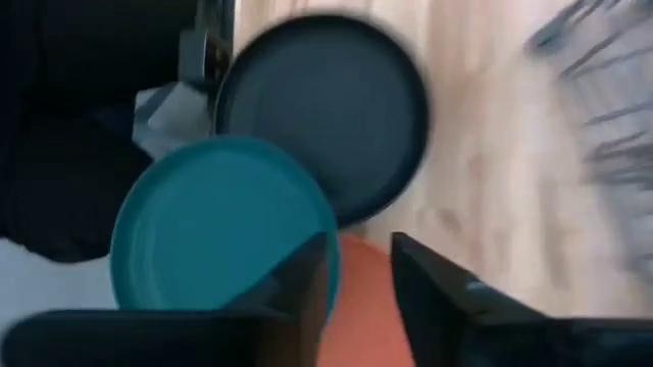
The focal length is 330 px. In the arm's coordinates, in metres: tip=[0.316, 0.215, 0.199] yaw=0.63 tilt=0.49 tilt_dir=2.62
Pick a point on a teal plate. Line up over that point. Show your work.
Teal plate: pixel (225, 205)
Where the gripper would land: (386, 222)
Error right in the picture ~ -0.130 m
Error up in the picture ~ 0.015 m
Picture right, in the arm's axes = (cos(yaw), sin(yaw)) = (cos(0.63), sin(0.63)) = (0.808, 0.589)
Picture up, in the arm's axes = (-sin(yaw), cos(yaw)) = (-0.589, 0.808)
Move = error right * picture right + error up * picture up = -0.130 * (0.808, 0.589) + 0.015 * (-0.589, 0.808) = (-0.114, -0.064) m
Goal = tip + move = (0.316, 0.215) + (-0.114, -0.064) = (0.202, 0.151) m
Length of the move = sqrt((-0.114)**2 + (-0.064)**2) = 0.131 m
Lined up before the move (within 0.02 m)? 0.131 >= 0.02, so no
